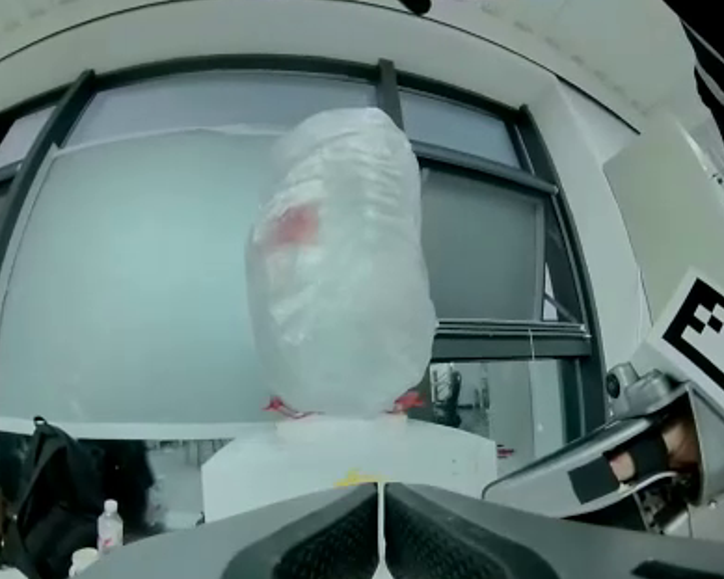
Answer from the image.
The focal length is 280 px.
Prompt: Give the depth of the surface at (525, 239) relative to the camera.
Response: approx. 1375 mm

Prompt: Camera distance of the surface at (438, 436)?
Response: approx. 260 mm

Prompt: How far from the surface at (525, 239) is the surface at (356, 324)?
Response: approx. 1429 mm

